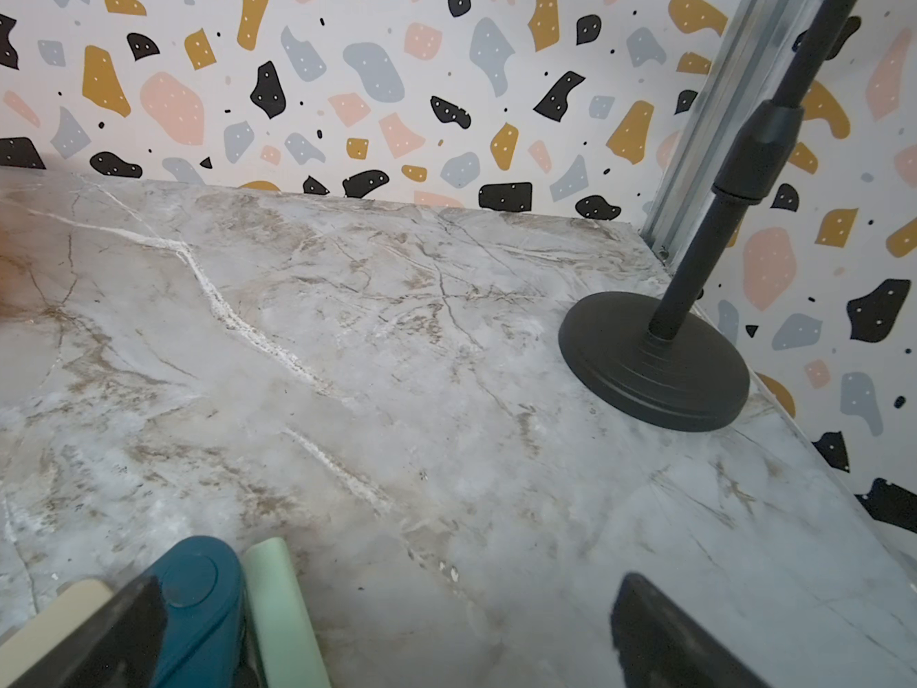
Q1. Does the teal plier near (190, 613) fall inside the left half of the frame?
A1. Yes

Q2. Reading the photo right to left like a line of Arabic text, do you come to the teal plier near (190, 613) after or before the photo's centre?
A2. After

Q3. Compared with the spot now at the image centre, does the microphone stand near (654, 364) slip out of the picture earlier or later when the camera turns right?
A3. Later

